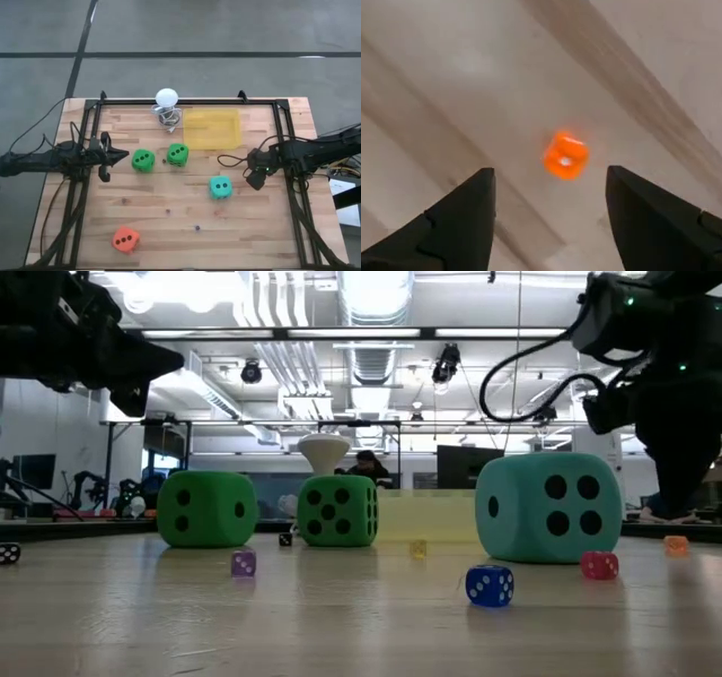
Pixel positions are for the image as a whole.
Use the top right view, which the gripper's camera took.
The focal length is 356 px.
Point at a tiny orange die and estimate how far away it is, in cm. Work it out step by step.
Location: (564, 155)
Edge pixels: (548, 145), (584, 168)
Size in the image = sqrt((584 - 548)^2 + (168 - 145)^2) = 43 px
Physical size ≈ 1.8 cm
Depth = focal length * physical size / size in the image = 356 * 1.8 / 43 = 14.9 cm
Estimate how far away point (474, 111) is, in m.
0.15
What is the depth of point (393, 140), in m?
0.16
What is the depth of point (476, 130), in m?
0.15
